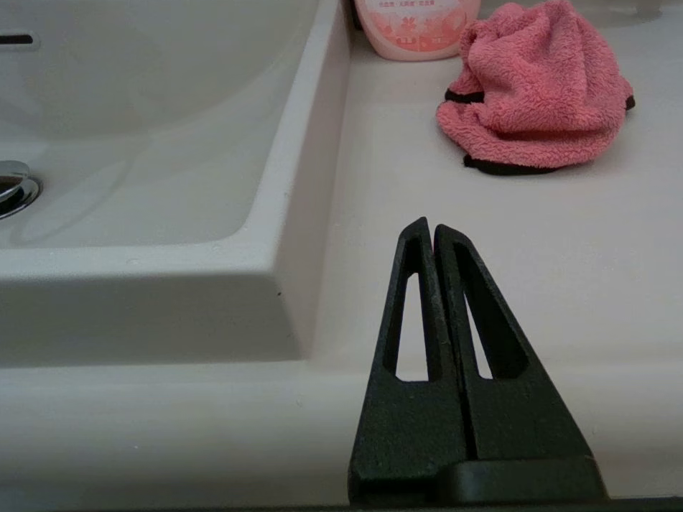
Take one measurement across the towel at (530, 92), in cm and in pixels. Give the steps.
Actual span ≈ 12.2 cm
Edges: (450, 140), (609, 46)
Span in pixels = √((609 − 450)² + (140 − 46)²) = 185 px
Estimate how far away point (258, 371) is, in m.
0.202
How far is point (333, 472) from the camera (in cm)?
18.6
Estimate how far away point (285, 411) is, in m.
0.189
